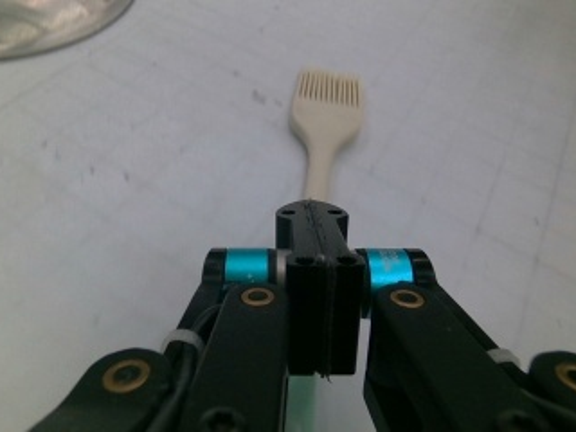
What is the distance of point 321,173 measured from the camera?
0.535 feet

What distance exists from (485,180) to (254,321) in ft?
0.49

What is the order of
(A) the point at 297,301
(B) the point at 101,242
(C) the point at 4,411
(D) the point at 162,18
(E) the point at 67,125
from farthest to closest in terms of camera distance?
(D) the point at 162,18 > (E) the point at 67,125 > (B) the point at 101,242 > (C) the point at 4,411 > (A) the point at 297,301

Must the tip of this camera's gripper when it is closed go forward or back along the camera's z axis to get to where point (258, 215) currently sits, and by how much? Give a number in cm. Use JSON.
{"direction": "forward", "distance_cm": 3.7}

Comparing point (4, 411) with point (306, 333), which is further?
point (4, 411)

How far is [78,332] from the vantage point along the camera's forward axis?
119mm

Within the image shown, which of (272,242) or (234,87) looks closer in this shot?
(272,242)

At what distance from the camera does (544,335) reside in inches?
5.44

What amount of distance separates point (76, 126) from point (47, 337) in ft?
0.30

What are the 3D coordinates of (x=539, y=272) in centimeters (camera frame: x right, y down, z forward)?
(9.6, 2.2, 15.2)

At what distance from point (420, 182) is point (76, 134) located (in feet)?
0.49

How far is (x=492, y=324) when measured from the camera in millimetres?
138

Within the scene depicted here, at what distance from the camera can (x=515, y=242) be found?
159mm

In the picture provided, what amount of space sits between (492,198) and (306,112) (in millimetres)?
89

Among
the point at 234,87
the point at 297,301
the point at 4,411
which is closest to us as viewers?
the point at 297,301

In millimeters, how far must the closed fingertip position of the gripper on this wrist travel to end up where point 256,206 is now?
44

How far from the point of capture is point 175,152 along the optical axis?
163mm

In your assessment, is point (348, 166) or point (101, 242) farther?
point (348, 166)

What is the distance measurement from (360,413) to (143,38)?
0.20 m

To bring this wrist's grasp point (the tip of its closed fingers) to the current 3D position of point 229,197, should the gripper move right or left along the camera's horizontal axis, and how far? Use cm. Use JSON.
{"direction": "left", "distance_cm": 2.7}

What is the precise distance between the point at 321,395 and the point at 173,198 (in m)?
0.09

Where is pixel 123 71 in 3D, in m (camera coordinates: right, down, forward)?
(-0.081, -0.071, 0.188)

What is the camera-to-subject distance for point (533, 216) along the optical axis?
16.8 centimetres

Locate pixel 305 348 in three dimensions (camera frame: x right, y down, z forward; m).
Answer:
(0.003, 0.026, 0.077)

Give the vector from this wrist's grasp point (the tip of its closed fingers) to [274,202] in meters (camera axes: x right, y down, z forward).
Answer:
(-0.010, -0.013, 0.041)

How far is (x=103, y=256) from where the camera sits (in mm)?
133

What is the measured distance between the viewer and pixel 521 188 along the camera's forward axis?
176 millimetres
